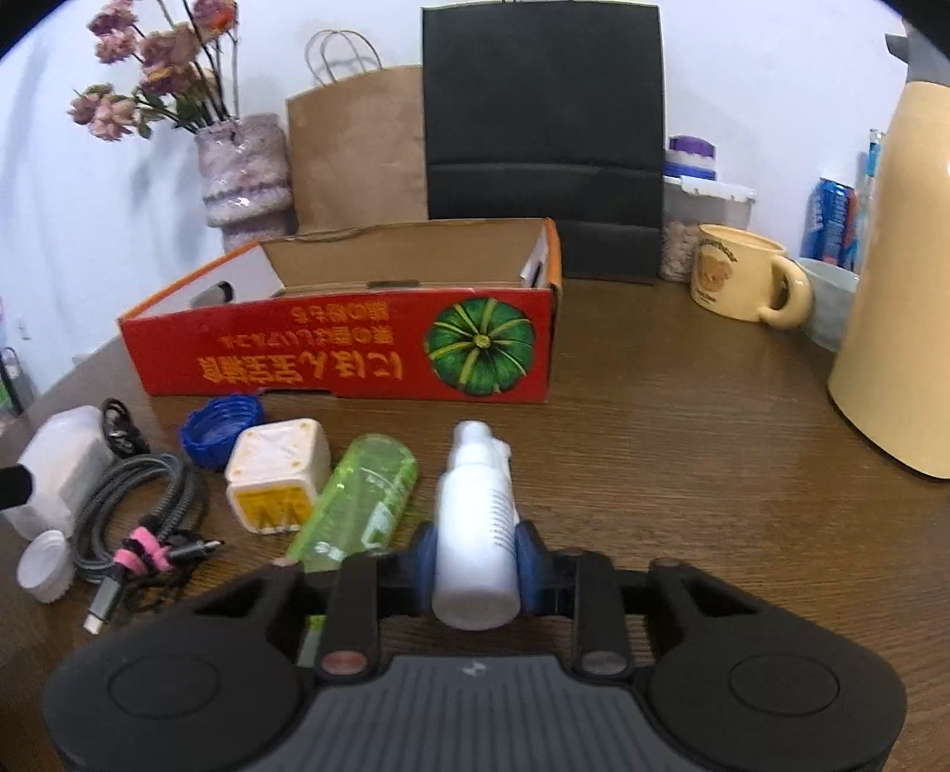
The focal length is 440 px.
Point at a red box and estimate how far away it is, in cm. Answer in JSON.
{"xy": [357, 357], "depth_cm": 24.9}
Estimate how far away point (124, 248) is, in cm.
66.0
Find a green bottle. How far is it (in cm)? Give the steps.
Location: (357, 499)
Opposite edges: (323, 489), (394, 530)
Apparent size = √((394 - 323)² + (530 - 489)²) = 82 px
Actual size ≈ 3.2 cm
Distance from the camera = focal length · actual size / apparent size = 440 · 3.2 / 82 = 17.2 cm
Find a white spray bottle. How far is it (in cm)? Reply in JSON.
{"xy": [475, 523], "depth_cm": 12.9}
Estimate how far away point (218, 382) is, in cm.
27.6
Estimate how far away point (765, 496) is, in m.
0.184
